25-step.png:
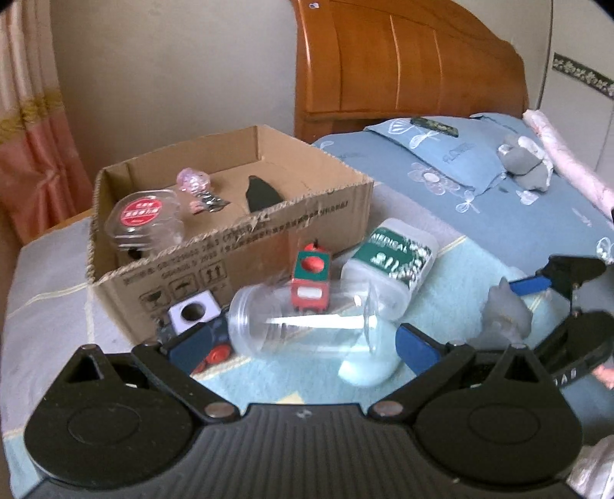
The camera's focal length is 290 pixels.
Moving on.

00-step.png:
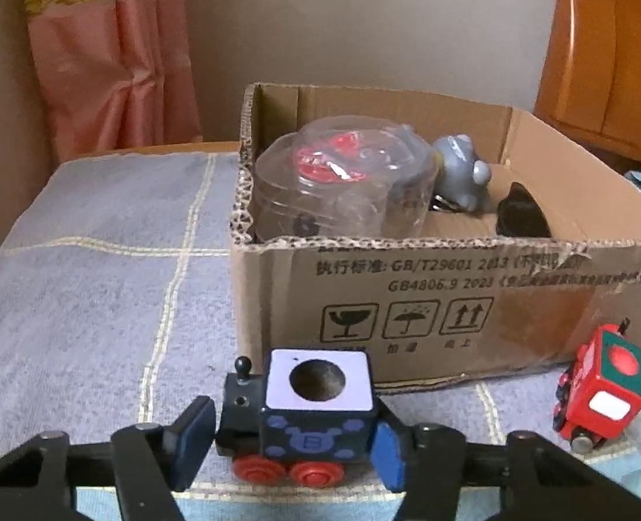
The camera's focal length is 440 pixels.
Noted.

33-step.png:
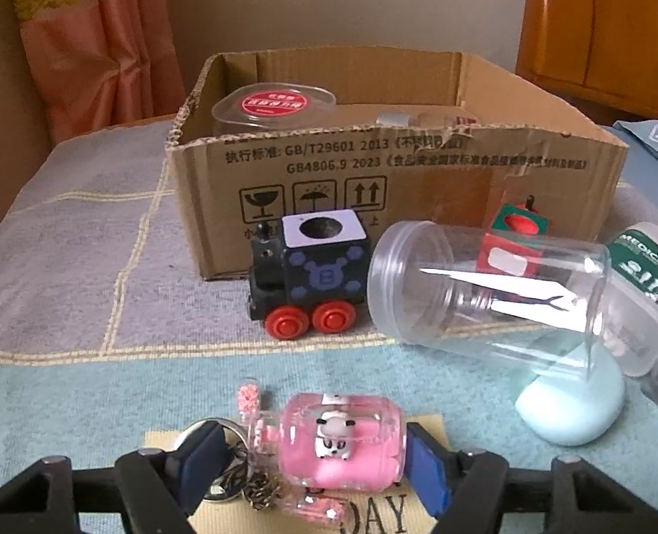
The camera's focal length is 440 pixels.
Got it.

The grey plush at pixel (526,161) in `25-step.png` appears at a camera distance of 0.640 m.
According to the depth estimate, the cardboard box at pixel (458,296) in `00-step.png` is 0.156 m from the camera.
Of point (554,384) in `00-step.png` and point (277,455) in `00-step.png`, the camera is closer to point (277,455) in `00-step.png`.
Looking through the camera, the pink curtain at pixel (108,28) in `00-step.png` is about 0.468 m away.
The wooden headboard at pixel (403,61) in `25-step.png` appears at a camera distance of 0.814 m.
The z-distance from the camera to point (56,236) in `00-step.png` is 0.253 m.
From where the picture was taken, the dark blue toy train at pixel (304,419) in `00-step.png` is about 0.118 m away.
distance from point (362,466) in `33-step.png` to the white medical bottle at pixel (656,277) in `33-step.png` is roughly 0.173 m
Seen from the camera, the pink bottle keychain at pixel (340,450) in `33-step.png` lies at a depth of 0.125 m.
